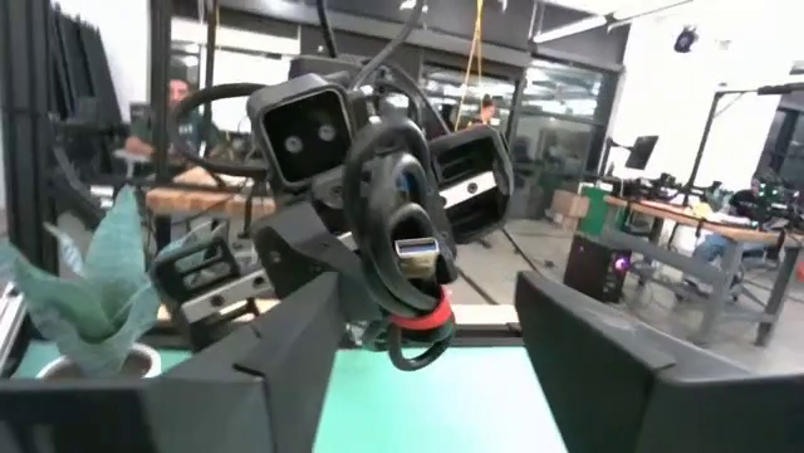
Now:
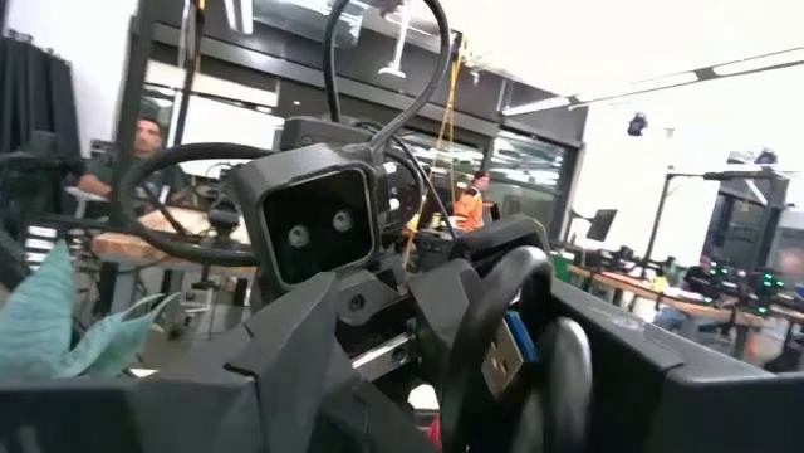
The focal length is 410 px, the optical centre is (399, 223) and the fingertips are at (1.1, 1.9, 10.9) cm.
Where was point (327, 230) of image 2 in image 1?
[316, 140]
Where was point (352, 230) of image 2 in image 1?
[335, 140]
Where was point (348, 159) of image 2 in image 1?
[327, 83]
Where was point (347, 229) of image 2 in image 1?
[331, 139]
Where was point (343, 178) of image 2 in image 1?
[324, 98]
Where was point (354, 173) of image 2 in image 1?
[331, 93]
